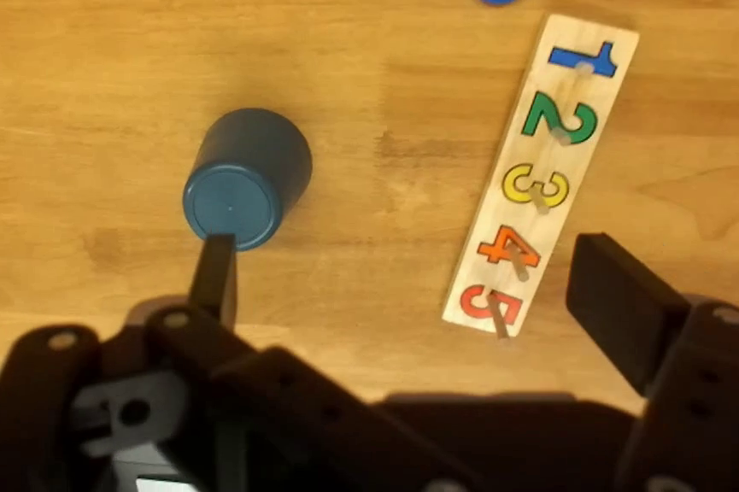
Question: Is the wooden holder located at (x=541, y=176) thinner than 3.8 centimetres in width?
A: Yes B: No
Answer: B

Question: Imagine someone sliding the wooden holder located at (x=541, y=176) over to the cup. Right or left, in the image?
A: left B: right
Answer: A

